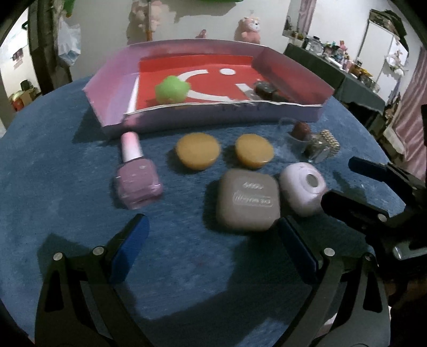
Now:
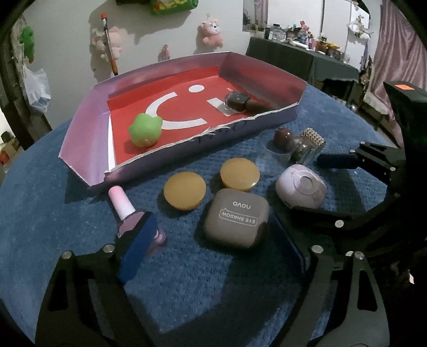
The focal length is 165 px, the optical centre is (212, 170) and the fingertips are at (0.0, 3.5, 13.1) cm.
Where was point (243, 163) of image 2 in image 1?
[259, 140]
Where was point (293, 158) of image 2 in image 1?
[306, 152]
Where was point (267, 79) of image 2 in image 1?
[296, 80]
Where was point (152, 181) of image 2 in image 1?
[166, 138]
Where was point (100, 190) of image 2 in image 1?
[112, 135]
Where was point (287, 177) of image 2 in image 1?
[295, 170]
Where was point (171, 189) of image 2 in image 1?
[184, 146]
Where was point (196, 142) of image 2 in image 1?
[219, 109]
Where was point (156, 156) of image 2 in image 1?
[179, 111]
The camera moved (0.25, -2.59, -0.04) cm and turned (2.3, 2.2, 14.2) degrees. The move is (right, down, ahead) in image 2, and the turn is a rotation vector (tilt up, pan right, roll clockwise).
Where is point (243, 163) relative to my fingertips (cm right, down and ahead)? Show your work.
Same point in image 1: (259, 140)
Lens distortion: small
Corrected for the turn = (259, 140) rotated by (-2.3, -2.2, -14.2) degrees = (244, 137)
Shift in y = 137 - 163 = -26 px
Pixels from centre = 137 - 170 = -33 px
Depth = (focal length * move down - pixels from centre * move ahead) / shift = (165 * (-2.59) - (-33) * (-0.04)) / (-26) = (-427.35 - 1.32) / (-26) = -428.67 / (-26) = 16.5 cm
Right of the camera = (x - centre x) * depth / focal length = (243 - 212) * 16.5 / 165 = 3.1 cm
Down from the camera = (y - centre y) * depth / focal length = (163 - 170) * 16.5 / 165 = -0.7 cm
Offset = (right, down, depth) - fingertips = (3.1, -0.7, 16.5) - (0.0, 3.5, 13.1) = (3.1, -4.2, 3.4) cm
Between the fingers? no
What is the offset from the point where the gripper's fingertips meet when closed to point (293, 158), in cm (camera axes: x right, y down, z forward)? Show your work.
Same point in image 1: (306, 152)
Lens distortion: too large to triangulate
Depth by eye ≈ 17.3 cm
Right of the camera ≈ 9.2 cm
Down from the camera ≈ -1.3 cm
Offset = (right, down, depth) - fingertips = (9.2, -1.3, 17.3) - (0.0, 3.5, 13.1) = (9.2, -4.8, 4.2) cm
Between the fingers? no
